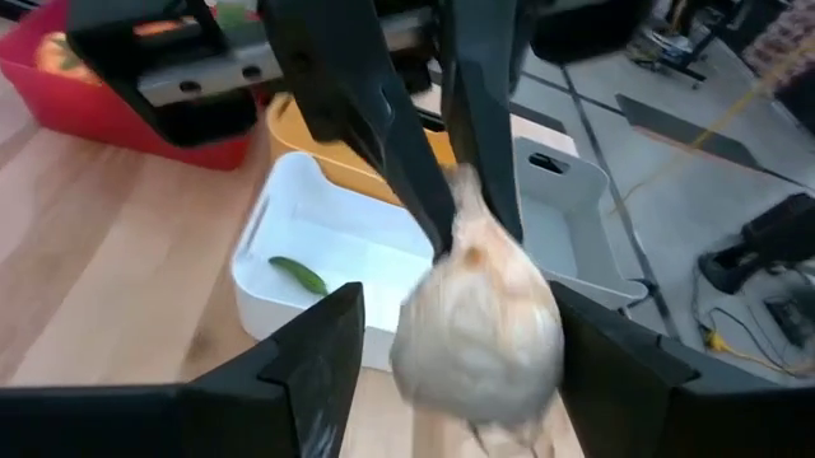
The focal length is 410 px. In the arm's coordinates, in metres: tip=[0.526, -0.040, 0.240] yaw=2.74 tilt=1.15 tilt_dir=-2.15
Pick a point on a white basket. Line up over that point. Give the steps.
White basket: at (318, 260)
Spot straight below the gripper: (453, 302)
Gap right in the picture: about -0.017 m
Gap up in the picture: about 0.178 m
Picture right, in the arm's axes = (cos(yaw), sin(yaw)) = (cos(2.74), sin(2.74)) = (-0.920, 0.391)
Picture up, in the arm's axes = (-sin(yaw), cos(yaw)) = (-0.391, -0.920)
Move = gap right * picture right + gap up * picture up = -0.017 * (-0.920, 0.391) + 0.178 * (-0.391, -0.920) = (-0.054, -0.170) m
New position = tip + move = (0.526, -0.040) + (-0.054, -0.170) = (0.472, -0.210) m
Distance to move = sqrt((-0.054)^2 + (-0.170)^2) = 0.178 m
Already lined up (within 0.02 m)? 0.178 >= 0.02, so no
